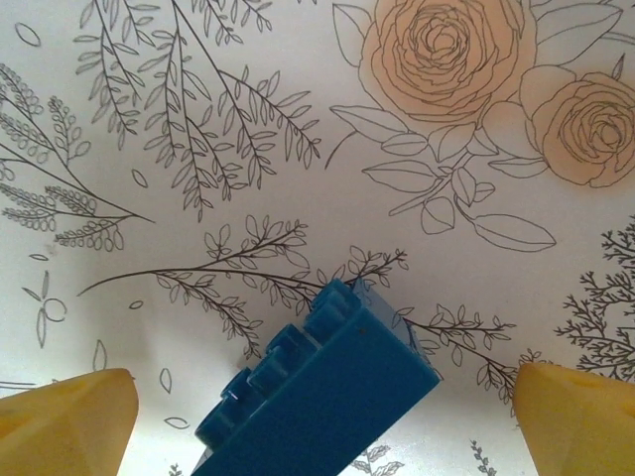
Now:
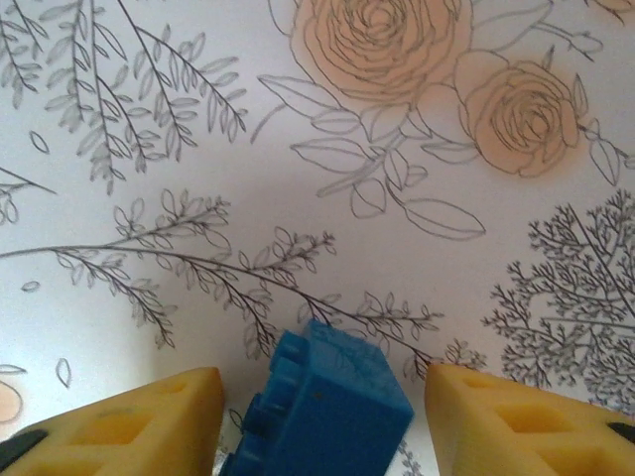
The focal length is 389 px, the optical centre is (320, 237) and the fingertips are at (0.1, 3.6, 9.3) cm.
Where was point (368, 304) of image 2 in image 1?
[440, 316]
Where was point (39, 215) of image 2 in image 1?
[141, 243]
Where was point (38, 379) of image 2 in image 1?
[145, 385]
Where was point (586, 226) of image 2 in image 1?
out of view
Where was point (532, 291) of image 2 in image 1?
[607, 300]
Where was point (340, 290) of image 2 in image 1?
[413, 303]
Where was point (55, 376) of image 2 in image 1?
[158, 383]
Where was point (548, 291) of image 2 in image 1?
[624, 300]
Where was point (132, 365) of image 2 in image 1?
[223, 374]
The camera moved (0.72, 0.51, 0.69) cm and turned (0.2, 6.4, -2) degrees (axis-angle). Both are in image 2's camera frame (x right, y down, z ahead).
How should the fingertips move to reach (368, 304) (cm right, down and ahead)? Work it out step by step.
In image 1: (440, 316)
Lens distortion: small
Without the rotation = (440, 316) rotated by (-0.2, -6.4, 2) degrees = (391, 319)
Parallax in x = 391 - 368 = 23 px
Pixels from centre = 391 - 320 = 71 px
Depth = (focal length * move right - pixels from centre * move ahead) / parallax = (389 * 0.72 - 71 * 0.69) / 23 = (280.08 - 48.99) / 23 = 231.09 / 23 = 10.0 cm
Right of the camera = (x - centre x) * depth / focal length = (368 - 320) * 10.0 / 389 = 1.2 cm
Down from the camera = (y - centre y) * depth / focal length = (304 - 237) * 10.0 / 389 = 1.7 cm
From the fingertips = (right, down, depth) - fingertips = (1.2, 1.7, 10.0) - (0.1, 3.6, 9.3) = (1.1, -1.9, 0.7) cm
Is that point where the fingertips would close? maybe
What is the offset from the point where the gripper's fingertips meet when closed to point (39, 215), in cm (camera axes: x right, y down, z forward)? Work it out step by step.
In image 1: (141, 243)
Lens distortion: small
Without the rotation = (141, 243) rotated by (-0.2, -6.4, 2) degrees = (85, 237)
Parallax in x = 85 - 39 = 46 px
Pixels from centre = 85 - 320 = -235 px
Depth = (focal length * move right - pixels from centre * move ahead) / parallax = (389 * 0.72 - (-235) * 0.69) / 46 = (280.08 - (-162.15)) / 46 = 442.23 / 46 = 9.6 cm
Right of the camera ≈ -7.1 cm
Down from the camera ≈ -0.6 cm
From the fingertips = (right, down, depth) - fingertips = (-7.1, -0.6, 9.6) - (0.1, 3.6, 9.3) = (-7.2, -4.2, 0.3) cm
Is that point where the fingertips would close? no
